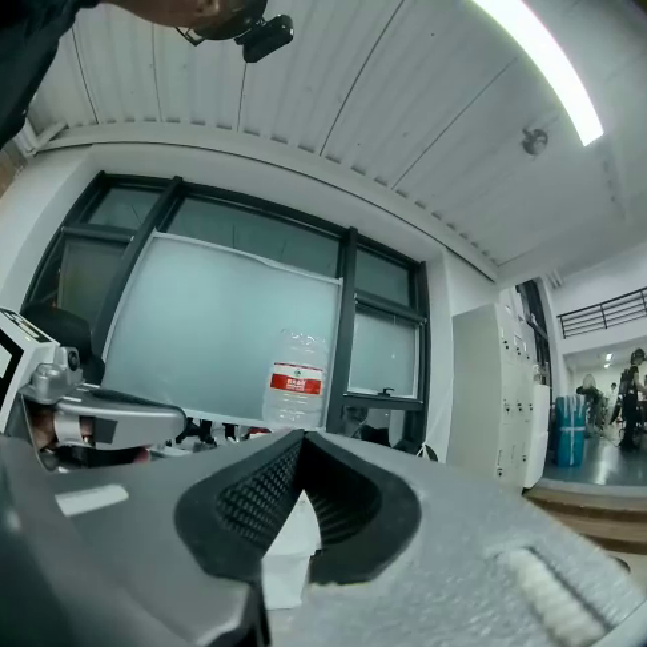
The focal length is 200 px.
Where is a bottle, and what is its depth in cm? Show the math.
Pixel: (294, 396)
Edges: (269, 377), (326, 386)
Size in the image = √((326 - 269)² + (386 - 377)²) = 58 px
Actual size ≈ 22.0 cm
Distance = focal length × actual size / size in the image = 200 × 22.0 / 58 = 75.9 cm
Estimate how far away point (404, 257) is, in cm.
193.4
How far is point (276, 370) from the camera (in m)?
0.751
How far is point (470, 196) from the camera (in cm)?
130.0
